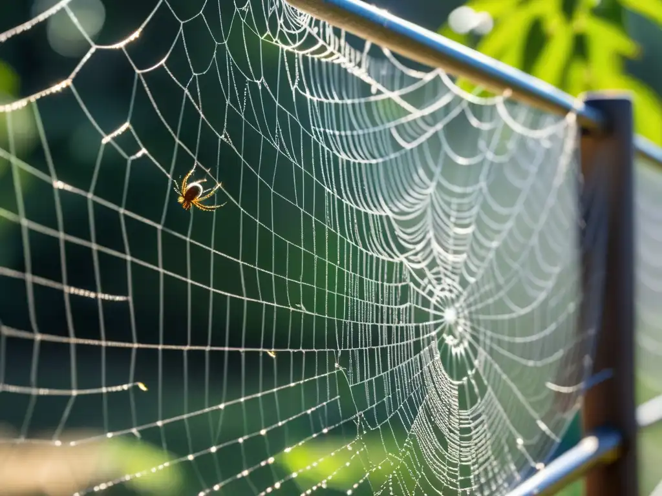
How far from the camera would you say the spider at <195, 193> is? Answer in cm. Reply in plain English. The distance from the camera to the spider at <195, 193> is 42.9 cm.
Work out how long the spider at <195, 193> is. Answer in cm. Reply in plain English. A ruler laid along the spider at <195, 193> would read about 1.8 cm.
